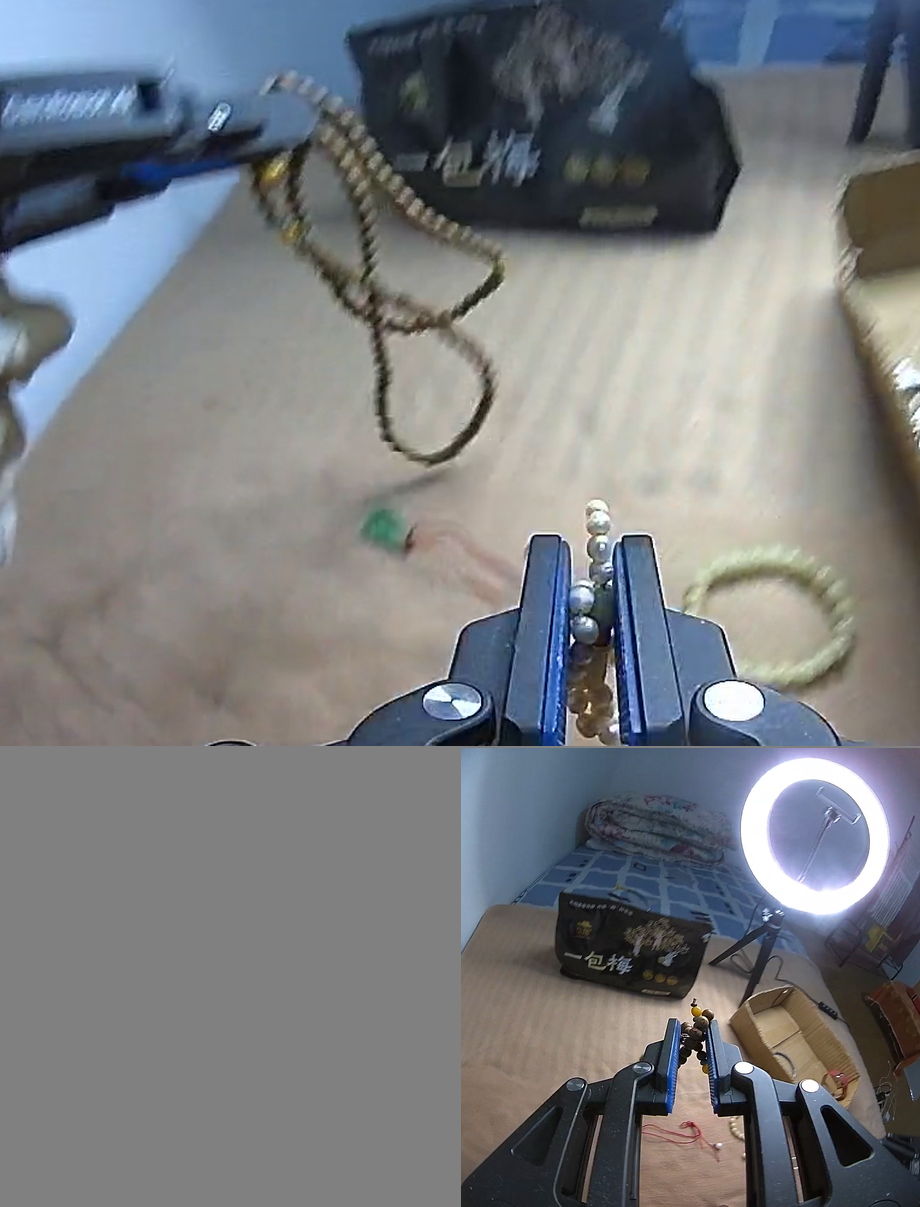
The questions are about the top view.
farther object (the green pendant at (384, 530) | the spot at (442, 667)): The green pendant at (384, 530)
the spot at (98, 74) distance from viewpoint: 0.146m
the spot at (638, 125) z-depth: 0.378m
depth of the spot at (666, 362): 0.346m
